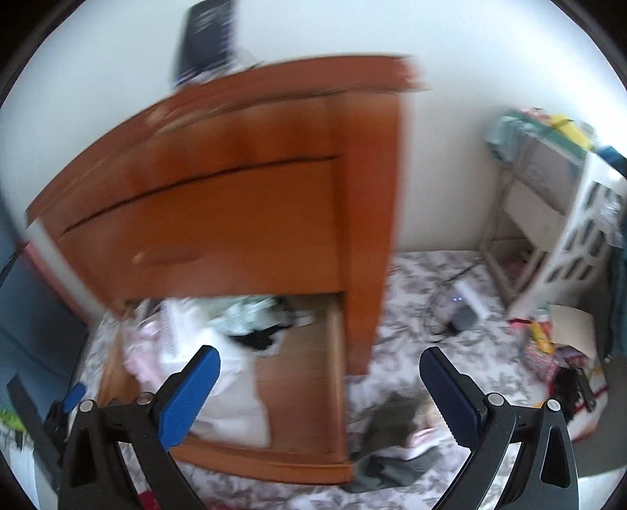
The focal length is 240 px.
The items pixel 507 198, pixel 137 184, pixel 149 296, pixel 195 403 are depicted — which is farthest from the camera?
pixel 507 198

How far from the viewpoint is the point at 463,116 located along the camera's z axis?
397mm

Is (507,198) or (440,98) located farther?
(507,198)

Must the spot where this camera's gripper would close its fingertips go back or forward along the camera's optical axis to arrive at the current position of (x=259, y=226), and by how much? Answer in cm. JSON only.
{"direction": "forward", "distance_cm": 6.8}

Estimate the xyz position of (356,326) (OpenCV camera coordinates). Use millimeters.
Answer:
(53, 69, 318)

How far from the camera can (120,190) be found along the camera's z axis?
0.155 metres

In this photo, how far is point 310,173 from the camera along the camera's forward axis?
16.1 centimetres

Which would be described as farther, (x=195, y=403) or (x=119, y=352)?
(x=119, y=352)

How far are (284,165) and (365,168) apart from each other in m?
0.057

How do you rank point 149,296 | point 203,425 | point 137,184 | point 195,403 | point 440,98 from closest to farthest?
point 195,403, point 137,184, point 203,425, point 149,296, point 440,98

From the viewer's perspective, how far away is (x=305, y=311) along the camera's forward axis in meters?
0.370

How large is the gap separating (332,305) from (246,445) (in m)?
0.207

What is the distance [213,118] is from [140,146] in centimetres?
6.9

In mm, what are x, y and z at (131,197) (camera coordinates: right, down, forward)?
(-170, -71, 163)

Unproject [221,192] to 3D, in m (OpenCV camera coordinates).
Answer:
(-0.075, -0.065, 0.170)

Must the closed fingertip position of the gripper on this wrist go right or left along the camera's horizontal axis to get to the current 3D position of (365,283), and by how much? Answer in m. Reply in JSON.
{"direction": "right", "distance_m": 0.049}

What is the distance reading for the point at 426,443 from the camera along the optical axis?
0.291 metres

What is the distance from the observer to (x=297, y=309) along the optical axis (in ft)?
1.221

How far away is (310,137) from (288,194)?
4.9cm

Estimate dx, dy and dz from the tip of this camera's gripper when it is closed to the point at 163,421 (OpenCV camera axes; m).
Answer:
(-0.050, 0.010, -0.074)

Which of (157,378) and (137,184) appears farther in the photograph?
(157,378)

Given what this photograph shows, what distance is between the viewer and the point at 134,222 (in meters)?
0.185

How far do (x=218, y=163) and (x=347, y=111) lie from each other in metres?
0.097

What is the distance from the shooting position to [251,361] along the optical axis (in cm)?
31.9

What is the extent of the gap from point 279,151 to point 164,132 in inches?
3.53

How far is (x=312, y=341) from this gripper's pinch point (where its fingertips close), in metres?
0.214

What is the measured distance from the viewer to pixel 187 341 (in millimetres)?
260
